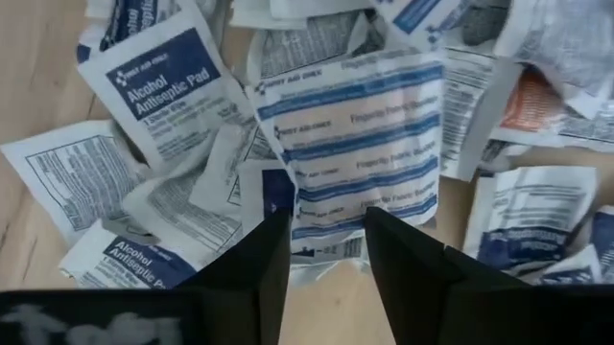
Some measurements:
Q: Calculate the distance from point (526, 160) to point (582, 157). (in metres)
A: 0.021
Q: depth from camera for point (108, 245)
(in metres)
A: 0.126
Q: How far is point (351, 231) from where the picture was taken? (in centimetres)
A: 11.3
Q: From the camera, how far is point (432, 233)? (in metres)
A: 0.125
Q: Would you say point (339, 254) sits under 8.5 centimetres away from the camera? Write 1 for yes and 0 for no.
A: 0
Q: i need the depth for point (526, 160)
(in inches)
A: 4.6
